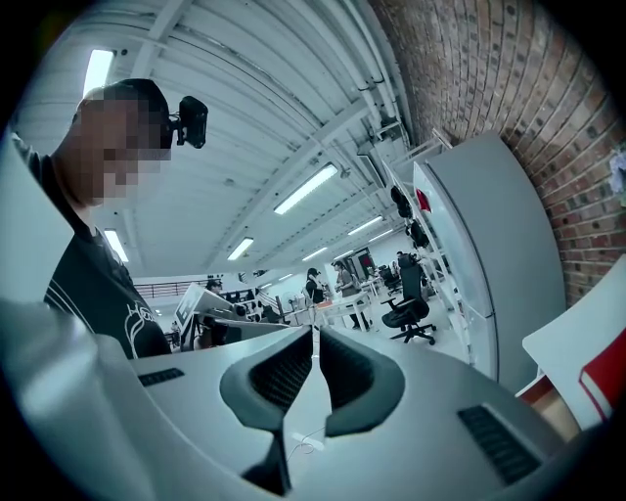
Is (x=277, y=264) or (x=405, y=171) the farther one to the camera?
(x=277, y=264)

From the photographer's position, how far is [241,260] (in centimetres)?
439.9

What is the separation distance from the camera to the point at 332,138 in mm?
1630

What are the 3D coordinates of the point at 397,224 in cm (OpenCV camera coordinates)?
(255.1, -89.0, 403.3)

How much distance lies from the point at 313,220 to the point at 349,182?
1535mm

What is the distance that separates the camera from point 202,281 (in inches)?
163.36

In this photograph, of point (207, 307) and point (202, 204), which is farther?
point (202, 204)

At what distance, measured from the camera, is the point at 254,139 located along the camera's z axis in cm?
154.6

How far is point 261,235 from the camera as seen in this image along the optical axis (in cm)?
393.0

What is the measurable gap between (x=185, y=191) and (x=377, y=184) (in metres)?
3.574

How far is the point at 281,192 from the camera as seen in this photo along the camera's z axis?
2.671m

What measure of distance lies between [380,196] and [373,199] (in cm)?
26.8

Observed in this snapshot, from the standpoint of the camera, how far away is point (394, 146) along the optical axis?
5.831 feet

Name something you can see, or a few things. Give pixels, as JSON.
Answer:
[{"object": "book", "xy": [603, 376]}]

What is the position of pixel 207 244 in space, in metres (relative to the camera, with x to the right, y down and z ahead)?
(-2.769, -0.265, 3.412)

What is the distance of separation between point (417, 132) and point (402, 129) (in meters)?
0.248

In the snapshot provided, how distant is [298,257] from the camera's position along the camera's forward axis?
4734 millimetres

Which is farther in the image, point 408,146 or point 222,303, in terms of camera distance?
point 408,146
